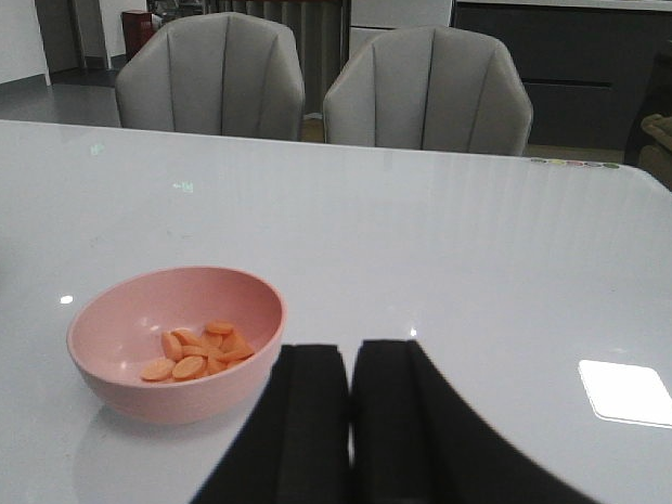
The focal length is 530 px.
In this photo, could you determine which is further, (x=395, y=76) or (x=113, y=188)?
(x=395, y=76)

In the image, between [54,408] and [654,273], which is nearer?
[54,408]

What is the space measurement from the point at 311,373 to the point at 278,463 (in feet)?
0.085

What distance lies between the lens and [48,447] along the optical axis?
12.88 inches

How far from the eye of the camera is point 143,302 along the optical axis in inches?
15.56

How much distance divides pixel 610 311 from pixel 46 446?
1.469 ft

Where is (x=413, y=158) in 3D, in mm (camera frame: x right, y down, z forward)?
(123, -148, 842)

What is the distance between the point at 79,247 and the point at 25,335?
14.9cm

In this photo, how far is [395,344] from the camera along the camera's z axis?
0.116 m

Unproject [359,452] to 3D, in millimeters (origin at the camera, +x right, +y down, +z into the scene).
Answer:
(4, 33, 89)

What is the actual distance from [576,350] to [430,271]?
0.152 metres

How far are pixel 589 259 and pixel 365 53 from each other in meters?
0.844

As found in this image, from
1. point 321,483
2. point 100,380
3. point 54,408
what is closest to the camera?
point 321,483

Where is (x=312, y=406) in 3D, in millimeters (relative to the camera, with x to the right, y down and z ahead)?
(-4, 27, 95)

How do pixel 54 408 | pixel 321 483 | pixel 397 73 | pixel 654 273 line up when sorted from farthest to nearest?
1. pixel 397 73
2. pixel 654 273
3. pixel 54 408
4. pixel 321 483

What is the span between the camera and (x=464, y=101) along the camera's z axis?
1228 millimetres

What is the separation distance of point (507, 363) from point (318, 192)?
37.3cm

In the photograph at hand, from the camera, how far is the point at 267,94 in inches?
50.71

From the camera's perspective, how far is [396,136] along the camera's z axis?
1.279 m

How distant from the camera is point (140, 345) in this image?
1.268 feet

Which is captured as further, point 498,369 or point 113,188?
point 113,188

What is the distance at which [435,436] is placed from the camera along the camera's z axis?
0.273 feet

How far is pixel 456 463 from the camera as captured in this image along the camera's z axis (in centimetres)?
7.5
